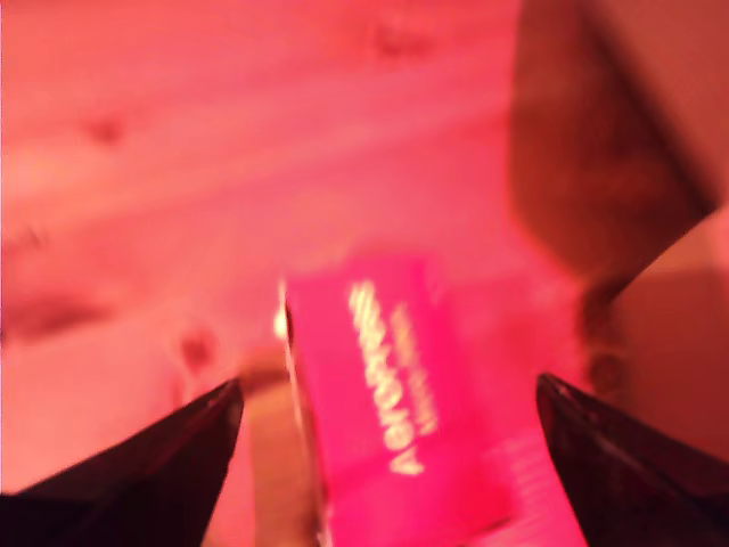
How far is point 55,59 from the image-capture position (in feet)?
0.85

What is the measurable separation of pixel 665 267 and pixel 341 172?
139 millimetres

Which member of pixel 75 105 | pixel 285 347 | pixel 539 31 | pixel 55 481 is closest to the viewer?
pixel 55 481

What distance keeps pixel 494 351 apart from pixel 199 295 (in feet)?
0.39

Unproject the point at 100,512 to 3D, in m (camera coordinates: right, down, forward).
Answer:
(-0.038, 0.034, 0.074)

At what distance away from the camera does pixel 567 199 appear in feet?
0.80

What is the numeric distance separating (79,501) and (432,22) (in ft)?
0.98

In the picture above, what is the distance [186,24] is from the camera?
281mm

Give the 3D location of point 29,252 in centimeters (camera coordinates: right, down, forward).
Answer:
(-13.6, -1.0, 20.7)

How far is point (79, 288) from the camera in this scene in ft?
0.66

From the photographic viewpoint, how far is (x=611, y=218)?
9.48 inches

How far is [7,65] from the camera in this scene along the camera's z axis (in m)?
0.26

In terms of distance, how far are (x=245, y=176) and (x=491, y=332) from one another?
0.13 m

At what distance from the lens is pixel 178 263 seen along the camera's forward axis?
0.690 feet

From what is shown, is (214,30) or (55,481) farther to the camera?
(214,30)

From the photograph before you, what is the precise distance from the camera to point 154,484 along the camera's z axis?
0.09 meters

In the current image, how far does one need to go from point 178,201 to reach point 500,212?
0.474 feet

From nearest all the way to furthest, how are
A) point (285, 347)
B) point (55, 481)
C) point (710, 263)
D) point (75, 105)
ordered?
point (55, 481) < point (710, 263) < point (285, 347) < point (75, 105)

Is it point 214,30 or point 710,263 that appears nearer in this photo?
point 710,263

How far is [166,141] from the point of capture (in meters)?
0.24

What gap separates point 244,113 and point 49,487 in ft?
0.68

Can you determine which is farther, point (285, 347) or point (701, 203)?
point (701, 203)

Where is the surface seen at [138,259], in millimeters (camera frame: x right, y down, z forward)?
(-93, -8, 210)
